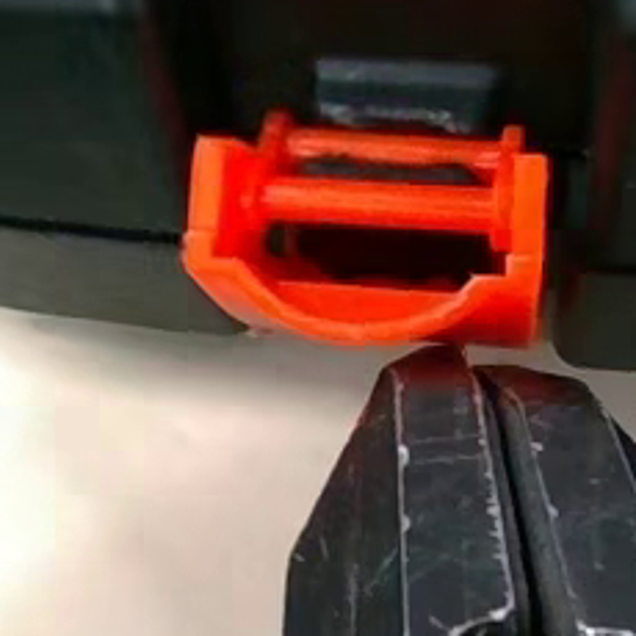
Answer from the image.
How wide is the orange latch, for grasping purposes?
1.6 cm
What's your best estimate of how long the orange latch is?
2.5 cm
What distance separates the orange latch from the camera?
8.5 cm
